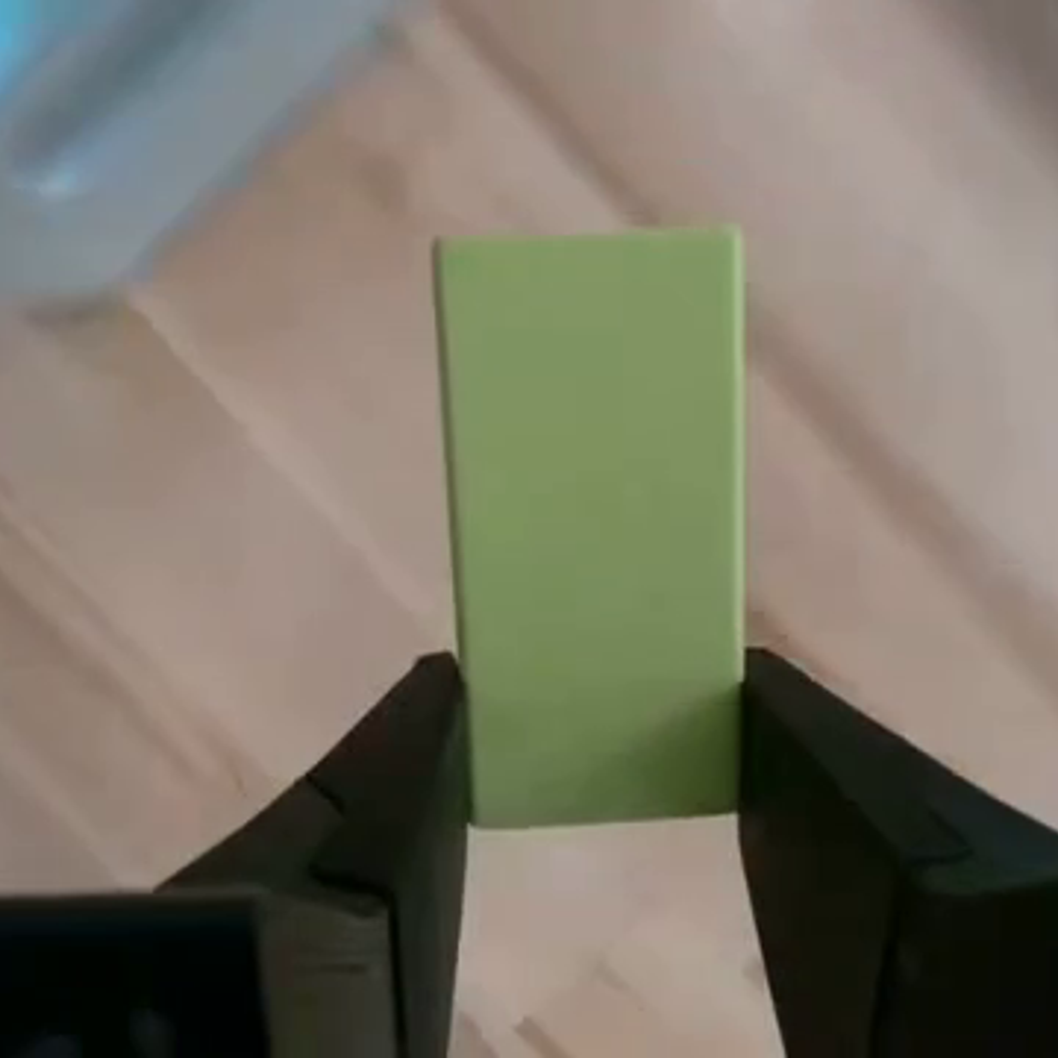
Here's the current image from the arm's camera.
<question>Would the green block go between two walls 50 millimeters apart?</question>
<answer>yes</answer>
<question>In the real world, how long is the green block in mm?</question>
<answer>around 58 millimeters</answer>
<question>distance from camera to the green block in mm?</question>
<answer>around 91 millimeters</answer>
